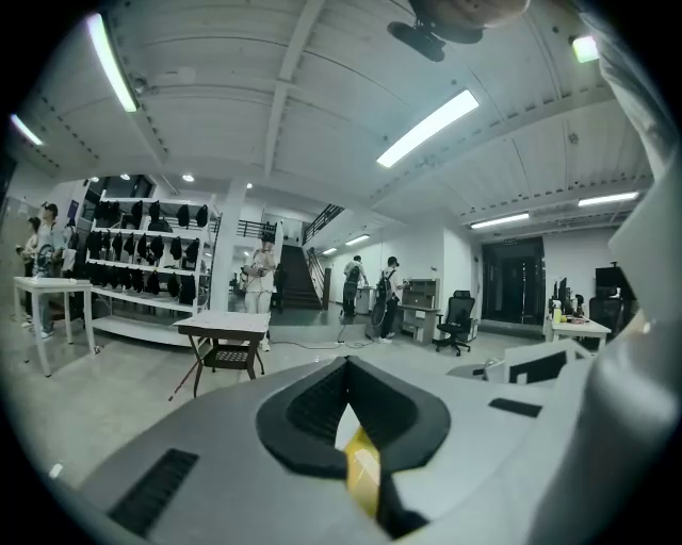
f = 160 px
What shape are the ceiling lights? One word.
Rectangular
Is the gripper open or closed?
The black jaws look closed at their tips, with a gap between them lower down.
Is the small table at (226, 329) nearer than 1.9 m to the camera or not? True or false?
True
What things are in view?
People, tables, shelves of black items, office chairs, stairs, ceiling lights, gripper
